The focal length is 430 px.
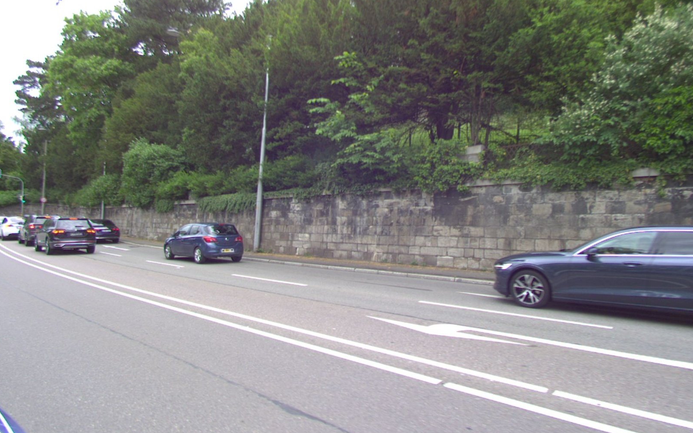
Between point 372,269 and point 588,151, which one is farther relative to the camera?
point 372,269

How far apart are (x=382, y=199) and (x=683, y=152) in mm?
7968

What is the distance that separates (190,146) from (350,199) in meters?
14.2

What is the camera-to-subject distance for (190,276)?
38.6ft

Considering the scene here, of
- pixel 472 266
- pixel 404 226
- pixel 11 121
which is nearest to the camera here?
pixel 472 266

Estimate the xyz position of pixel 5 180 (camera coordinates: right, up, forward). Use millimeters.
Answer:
(-49840, 5227, 63138)

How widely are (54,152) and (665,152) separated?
6083cm

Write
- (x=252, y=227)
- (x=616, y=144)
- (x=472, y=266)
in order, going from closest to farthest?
(x=616, y=144) < (x=472, y=266) < (x=252, y=227)

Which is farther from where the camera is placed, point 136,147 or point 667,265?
point 136,147

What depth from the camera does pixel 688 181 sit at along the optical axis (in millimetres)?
9007

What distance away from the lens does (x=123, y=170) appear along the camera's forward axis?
118 feet

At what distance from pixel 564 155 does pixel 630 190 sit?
1.57m

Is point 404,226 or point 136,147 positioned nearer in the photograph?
point 404,226

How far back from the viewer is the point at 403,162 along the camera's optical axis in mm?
13536

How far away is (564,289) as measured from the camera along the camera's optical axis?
697cm

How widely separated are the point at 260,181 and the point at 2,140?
6815 centimetres

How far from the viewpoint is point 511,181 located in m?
11.4

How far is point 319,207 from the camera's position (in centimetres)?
1640

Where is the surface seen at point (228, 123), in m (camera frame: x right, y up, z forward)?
(-5.54, 4.24, 20.25)

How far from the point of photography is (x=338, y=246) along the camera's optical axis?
1558 centimetres

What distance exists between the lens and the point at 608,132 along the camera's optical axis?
9.61 metres

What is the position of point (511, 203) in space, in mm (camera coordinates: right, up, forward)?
(4409, 332, 11450)

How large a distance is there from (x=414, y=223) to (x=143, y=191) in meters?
22.0
